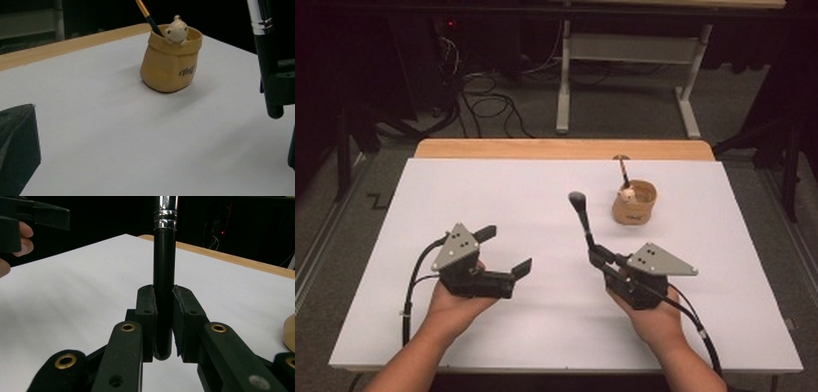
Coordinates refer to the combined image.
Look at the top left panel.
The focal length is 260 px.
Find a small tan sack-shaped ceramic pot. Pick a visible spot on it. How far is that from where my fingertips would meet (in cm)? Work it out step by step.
Where the fingertips would meet: pixel (159, 119), depth ≈ 11.4 cm
Small tan sack-shaped ceramic pot: pixel (170, 66), depth ≈ 35.0 cm
Forward = object depth - fingertip depth = 35.0 - 11.4 = 23.6 cm
Right of the fingertips ≈ 3.4 cm
Down from the fingertips ≈ -5.5 cm
Total distance = √(forward² + right² + down²) = √(23.6² + 3.4² + (-5.5)²) = 24.5 cm
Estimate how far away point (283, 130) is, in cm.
32.8
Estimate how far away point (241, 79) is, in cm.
43.3
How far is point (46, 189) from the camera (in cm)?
22.6
